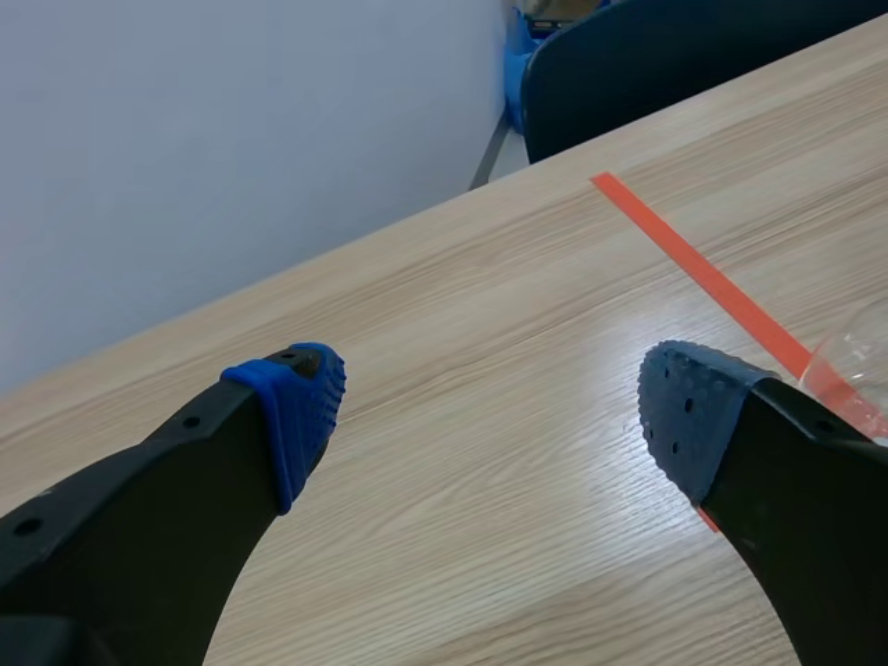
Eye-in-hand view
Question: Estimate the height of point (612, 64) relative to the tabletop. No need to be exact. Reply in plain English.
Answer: It's 35 millimetres up.

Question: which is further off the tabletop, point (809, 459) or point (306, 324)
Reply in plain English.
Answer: It's point (809, 459).

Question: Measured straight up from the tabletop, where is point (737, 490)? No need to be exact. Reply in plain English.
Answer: It's 222 millimetres up.

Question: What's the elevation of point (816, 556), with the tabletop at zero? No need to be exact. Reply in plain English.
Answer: It's 229 millimetres up.

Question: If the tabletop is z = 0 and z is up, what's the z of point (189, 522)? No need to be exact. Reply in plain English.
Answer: Its height is 252 millimetres.

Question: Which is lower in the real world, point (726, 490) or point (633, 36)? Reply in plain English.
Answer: It's point (633, 36).

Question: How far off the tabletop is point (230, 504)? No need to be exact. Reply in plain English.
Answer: It's 243 millimetres up.

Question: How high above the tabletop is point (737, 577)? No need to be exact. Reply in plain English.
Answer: It's 0 millimetres up.

